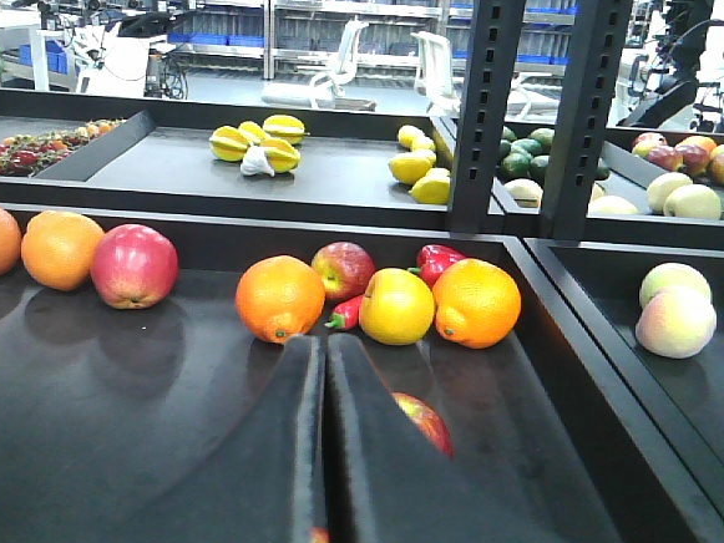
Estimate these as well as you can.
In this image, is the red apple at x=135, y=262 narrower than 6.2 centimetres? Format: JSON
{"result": false}
